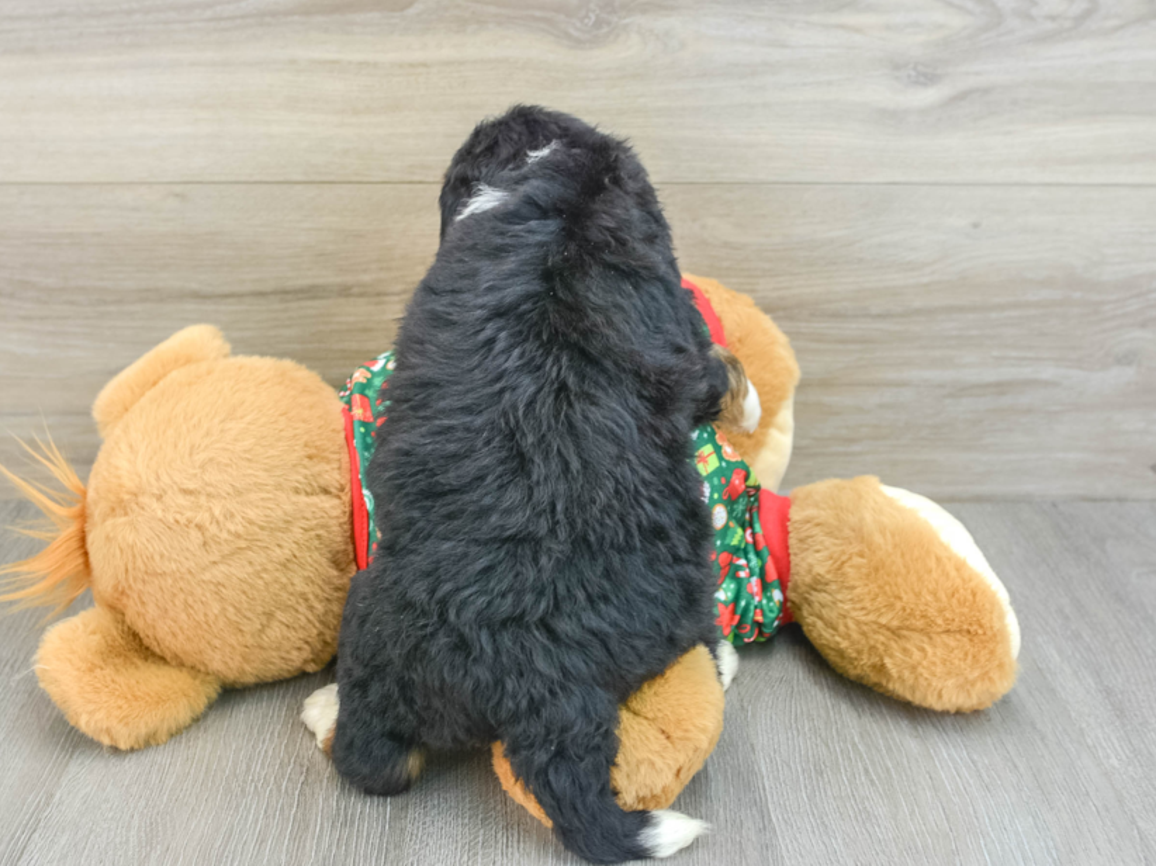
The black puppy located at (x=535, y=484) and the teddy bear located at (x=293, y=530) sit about 6.9 inches from each other.
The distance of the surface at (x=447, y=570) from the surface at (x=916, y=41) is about 18.1 inches.
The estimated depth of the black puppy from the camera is 22.0 inches.
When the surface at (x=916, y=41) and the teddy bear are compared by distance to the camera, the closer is the teddy bear.
